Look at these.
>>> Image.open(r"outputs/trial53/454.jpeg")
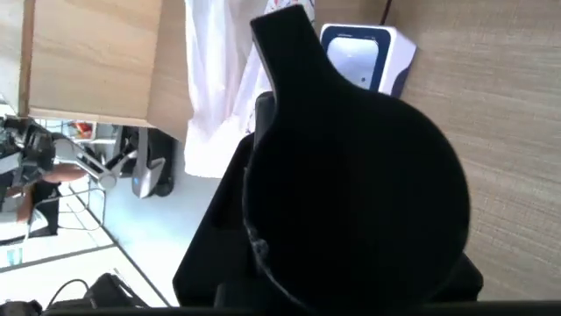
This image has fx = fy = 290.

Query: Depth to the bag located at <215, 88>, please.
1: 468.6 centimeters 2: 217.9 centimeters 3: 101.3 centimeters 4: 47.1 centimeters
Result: 4
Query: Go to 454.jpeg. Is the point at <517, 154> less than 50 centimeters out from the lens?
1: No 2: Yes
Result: 2
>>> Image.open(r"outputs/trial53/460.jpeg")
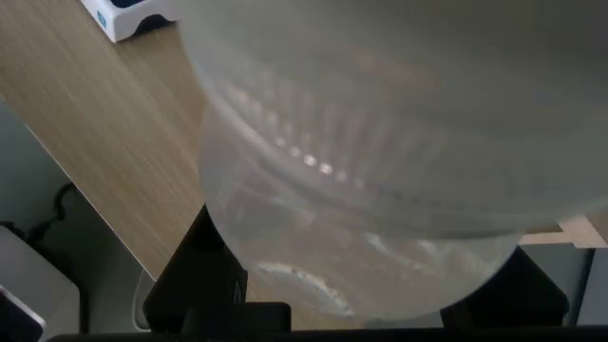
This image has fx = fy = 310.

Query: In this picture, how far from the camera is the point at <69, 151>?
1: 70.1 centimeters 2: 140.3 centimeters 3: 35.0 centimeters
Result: 3
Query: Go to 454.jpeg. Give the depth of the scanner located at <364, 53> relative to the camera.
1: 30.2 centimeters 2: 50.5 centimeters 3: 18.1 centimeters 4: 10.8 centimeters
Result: 1
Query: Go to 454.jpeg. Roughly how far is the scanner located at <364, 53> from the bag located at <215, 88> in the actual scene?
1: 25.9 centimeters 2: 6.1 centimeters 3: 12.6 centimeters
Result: 1
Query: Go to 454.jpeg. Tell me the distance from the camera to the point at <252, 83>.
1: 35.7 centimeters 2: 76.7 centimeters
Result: 1
